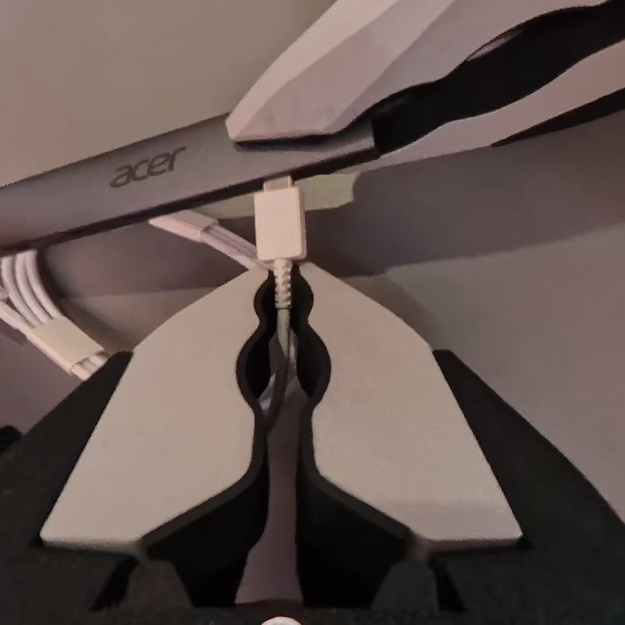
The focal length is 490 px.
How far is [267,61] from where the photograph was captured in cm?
17.0

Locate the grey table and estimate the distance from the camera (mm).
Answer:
(591,357), 152 mm

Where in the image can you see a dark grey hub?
(147, 189)

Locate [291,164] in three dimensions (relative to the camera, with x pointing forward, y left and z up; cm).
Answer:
(11.7, 0.5, 3.5)

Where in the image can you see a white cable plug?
(278, 224)

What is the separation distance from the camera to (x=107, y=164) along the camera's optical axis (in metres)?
0.130

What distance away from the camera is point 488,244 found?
0.158 metres

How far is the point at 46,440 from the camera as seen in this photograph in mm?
75

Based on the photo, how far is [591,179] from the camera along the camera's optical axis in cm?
15.6

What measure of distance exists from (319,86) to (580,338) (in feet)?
0.357

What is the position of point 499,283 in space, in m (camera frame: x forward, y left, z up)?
(0.157, -0.058, 0.009)

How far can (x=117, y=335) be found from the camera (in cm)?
16.8

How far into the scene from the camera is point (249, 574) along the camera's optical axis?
15.7 cm

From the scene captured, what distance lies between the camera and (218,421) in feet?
0.260
